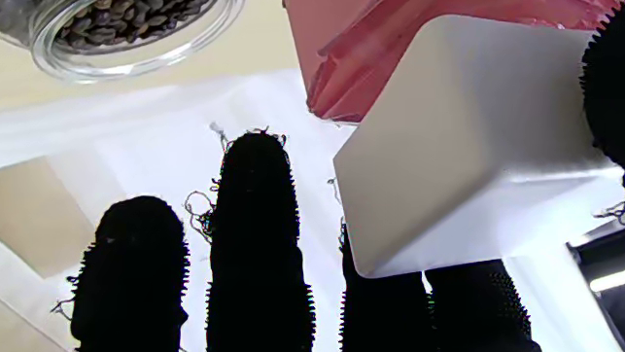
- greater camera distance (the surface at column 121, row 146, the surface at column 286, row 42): surface at column 286, row 42
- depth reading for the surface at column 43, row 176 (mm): 569
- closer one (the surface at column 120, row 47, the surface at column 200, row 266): surface at column 120, row 47
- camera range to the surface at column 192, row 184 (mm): 663
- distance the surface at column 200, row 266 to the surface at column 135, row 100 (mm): 225
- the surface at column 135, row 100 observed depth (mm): 682
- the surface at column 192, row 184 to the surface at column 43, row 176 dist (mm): 154
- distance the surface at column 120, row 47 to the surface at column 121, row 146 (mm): 380
